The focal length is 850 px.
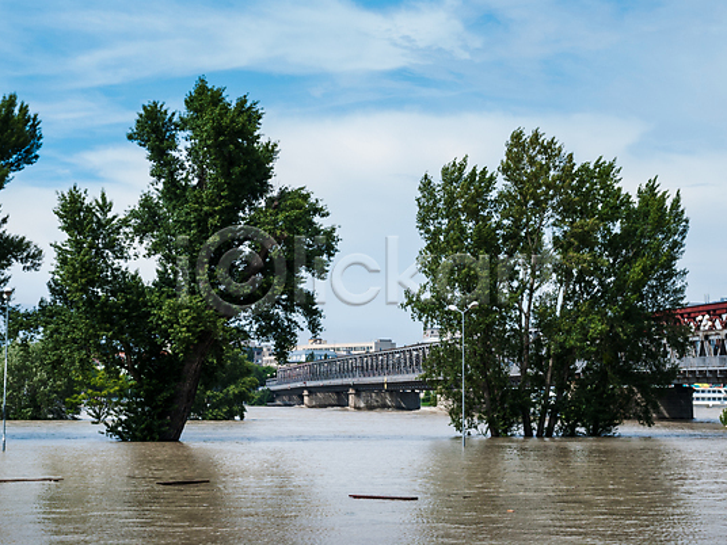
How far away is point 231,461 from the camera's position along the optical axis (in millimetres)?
30226

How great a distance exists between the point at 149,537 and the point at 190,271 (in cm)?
3037

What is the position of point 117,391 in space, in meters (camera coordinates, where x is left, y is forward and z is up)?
(12.80, 44.22, -6.17)

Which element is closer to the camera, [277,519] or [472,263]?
[277,519]

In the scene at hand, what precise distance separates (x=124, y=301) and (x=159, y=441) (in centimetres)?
768

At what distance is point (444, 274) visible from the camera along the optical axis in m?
49.8

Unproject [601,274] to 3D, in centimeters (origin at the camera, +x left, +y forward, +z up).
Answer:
(-1442, 5137, -12)

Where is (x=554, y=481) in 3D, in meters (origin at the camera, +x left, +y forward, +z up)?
(-4.97, 22.10, -5.46)

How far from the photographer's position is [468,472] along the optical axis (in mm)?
25548

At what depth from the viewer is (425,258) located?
51.1 metres

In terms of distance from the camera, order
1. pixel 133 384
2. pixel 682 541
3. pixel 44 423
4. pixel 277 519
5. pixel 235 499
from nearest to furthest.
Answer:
pixel 682 541 < pixel 277 519 < pixel 235 499 < pixel 133 384 < pixel 44 423

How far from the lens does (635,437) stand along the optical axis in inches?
2183

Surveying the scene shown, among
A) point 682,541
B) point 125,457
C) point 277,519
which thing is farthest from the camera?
point 125,457

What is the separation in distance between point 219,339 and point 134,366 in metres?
5.28

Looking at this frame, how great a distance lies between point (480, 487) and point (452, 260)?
98.8ft

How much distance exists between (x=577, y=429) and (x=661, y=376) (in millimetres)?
8265

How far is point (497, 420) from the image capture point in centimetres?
5109

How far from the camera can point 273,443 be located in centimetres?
4521

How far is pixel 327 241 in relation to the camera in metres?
45.8

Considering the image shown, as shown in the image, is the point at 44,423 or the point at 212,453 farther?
the point at 44,423

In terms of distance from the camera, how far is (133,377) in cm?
4387

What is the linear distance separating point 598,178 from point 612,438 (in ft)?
52.7

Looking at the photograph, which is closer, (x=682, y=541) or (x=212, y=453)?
(x=682, y=541)
